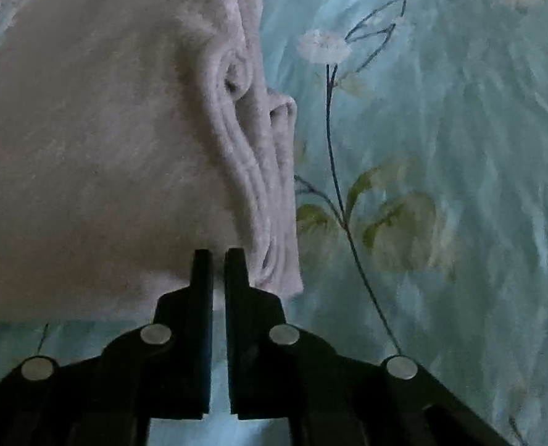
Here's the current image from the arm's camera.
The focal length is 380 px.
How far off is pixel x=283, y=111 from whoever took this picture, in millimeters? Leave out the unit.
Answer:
188
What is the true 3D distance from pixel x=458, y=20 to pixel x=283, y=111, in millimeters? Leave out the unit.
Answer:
129
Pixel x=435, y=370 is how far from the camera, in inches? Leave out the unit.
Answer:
5
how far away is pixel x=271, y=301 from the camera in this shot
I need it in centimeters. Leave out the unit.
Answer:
10
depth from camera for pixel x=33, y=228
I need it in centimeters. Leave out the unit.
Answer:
16
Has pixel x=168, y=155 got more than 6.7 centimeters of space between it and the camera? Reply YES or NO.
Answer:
YES
